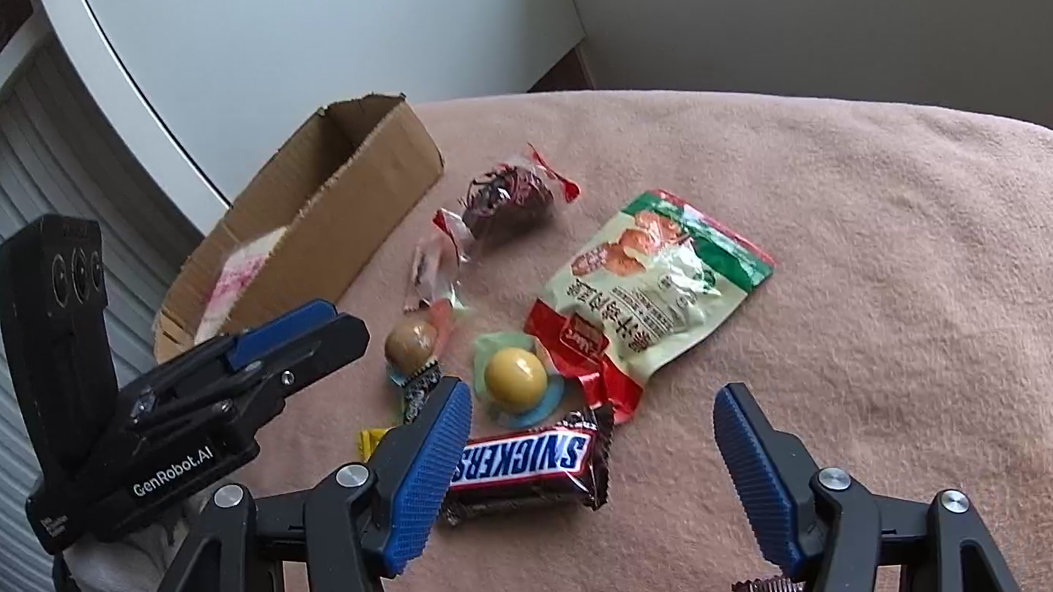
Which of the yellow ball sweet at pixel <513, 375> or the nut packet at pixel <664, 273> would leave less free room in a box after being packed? the nut packet
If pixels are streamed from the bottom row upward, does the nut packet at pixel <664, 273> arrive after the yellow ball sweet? yes
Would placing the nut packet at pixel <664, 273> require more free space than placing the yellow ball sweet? yes
